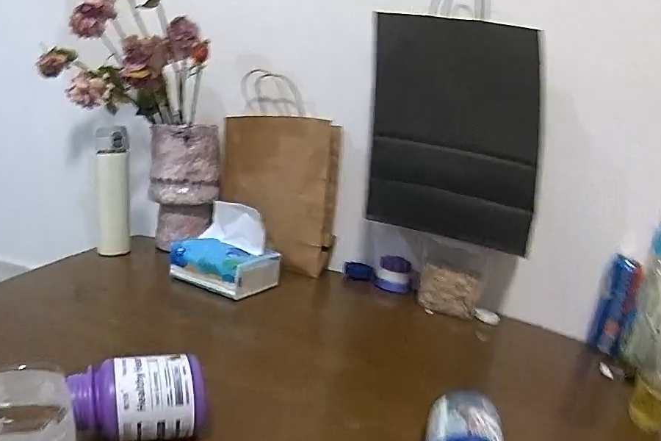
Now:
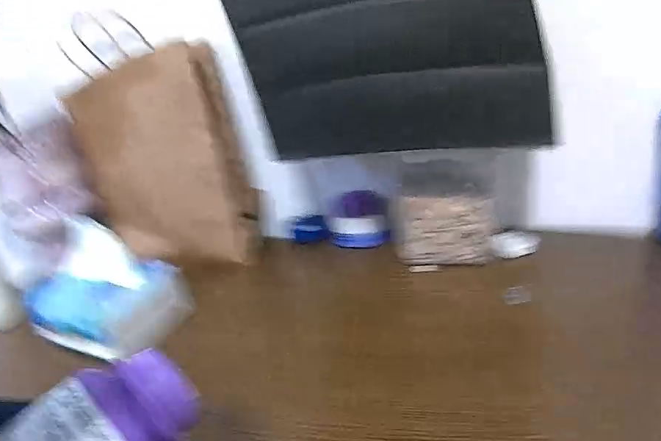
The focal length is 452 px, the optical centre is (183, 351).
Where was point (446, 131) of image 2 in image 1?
[468, 233]
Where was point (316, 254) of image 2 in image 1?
[359, 287]
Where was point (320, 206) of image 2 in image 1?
[368, 259]
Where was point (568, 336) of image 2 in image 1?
[508, 361]
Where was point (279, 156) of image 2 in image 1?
[366, 216]
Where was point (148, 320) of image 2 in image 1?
[256, 284]
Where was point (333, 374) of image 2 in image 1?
[375, 338]
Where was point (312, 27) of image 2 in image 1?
[418, 152]
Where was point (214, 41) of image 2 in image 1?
[346, 131]
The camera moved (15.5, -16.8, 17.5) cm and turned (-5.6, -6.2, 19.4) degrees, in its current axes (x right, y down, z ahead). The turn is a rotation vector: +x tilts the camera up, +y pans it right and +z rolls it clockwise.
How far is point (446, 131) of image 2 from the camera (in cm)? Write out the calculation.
In image 1: (468, 233)
Lens distortion: too large to triangulate
Depth by eye ≈ 26.5 cm
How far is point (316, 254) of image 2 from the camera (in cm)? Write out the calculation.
In image 1: (359, 287)
Lens distortion: too large to triangulate
Depth by eye ≈ 46.3 cm
